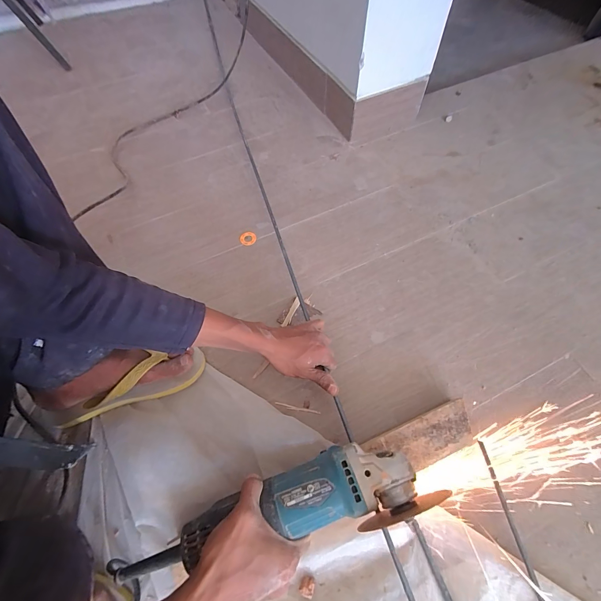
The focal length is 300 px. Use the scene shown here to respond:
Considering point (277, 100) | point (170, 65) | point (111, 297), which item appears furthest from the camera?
point (170, 65)

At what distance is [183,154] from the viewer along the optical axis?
2.375 ft

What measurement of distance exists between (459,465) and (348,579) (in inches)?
7.80

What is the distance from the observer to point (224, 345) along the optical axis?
1.202ft

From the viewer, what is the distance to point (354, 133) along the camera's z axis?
0.724 m

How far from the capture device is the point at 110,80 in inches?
34.39

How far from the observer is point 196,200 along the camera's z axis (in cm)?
66.1

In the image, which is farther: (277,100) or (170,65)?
(170,65)

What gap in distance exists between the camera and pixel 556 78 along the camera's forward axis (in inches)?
35.19

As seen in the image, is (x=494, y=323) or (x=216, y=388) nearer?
(x=216, y=388)

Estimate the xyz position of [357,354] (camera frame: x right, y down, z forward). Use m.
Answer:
(0.091, 0.088, 0.486)

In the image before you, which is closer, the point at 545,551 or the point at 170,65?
the point at 545,551

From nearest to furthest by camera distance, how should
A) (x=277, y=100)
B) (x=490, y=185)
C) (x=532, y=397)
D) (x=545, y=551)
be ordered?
1. (x=545, y=551)
2. (x=532, y=397)
3. (x=490, y=185)
4. (x=277, y=100)

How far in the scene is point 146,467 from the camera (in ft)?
1.314

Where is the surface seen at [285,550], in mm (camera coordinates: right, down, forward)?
(-14, 234, 278)

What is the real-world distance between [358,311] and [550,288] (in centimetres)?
35.2

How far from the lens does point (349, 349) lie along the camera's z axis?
49.0 centimetres

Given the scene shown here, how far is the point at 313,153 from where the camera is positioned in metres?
0.708

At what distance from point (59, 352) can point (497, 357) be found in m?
0.616

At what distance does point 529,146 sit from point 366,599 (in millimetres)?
927

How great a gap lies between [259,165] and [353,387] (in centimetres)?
52.9

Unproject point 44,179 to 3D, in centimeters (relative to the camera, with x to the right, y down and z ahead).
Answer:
(-22.8, -10.8, 27.3)

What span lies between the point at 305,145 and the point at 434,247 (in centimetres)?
38.4
